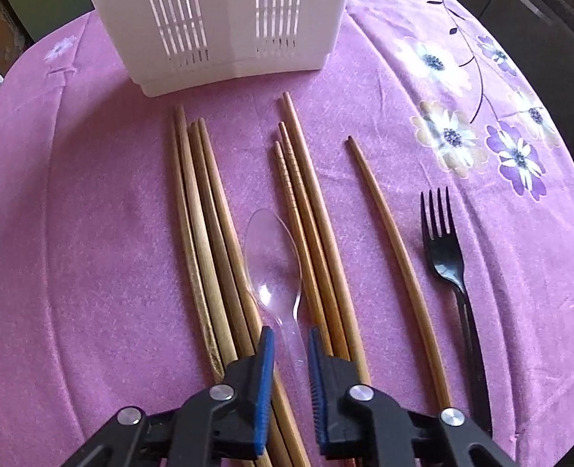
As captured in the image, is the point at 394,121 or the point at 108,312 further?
the point at 394,121

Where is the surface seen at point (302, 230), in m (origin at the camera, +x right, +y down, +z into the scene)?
(0.008, -0.002, 0.154)

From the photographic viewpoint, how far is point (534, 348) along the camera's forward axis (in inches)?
5.58

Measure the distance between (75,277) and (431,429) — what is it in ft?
0.608

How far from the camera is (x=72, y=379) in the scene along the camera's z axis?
0.124m

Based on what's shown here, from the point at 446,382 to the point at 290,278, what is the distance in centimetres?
10.5

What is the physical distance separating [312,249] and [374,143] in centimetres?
8.1

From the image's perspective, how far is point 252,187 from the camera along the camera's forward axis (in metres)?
0.161

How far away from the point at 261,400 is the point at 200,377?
0.239 ft

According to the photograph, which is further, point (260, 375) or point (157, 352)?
point (157, 352)

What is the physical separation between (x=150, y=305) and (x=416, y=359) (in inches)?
5.71

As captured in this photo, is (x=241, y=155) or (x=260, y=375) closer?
(x=260, y=375)

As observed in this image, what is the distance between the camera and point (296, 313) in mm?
143

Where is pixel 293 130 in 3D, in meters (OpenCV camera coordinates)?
(0.004, -0.062, 0.172)

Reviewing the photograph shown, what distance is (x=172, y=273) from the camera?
14.6cm

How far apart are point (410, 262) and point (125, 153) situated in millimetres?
184

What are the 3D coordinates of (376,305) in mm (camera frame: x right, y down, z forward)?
(47, 37, 147)

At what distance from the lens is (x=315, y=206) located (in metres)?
0.157

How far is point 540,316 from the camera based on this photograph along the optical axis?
148 mm

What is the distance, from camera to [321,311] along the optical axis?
14.1cm

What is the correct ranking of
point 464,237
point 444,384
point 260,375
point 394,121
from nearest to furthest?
1. point 260,375
2. point 444,384
3. point 464,237
4. point 394,121

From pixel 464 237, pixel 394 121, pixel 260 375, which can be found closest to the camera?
pixel 260 375

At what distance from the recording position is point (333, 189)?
16.4cm
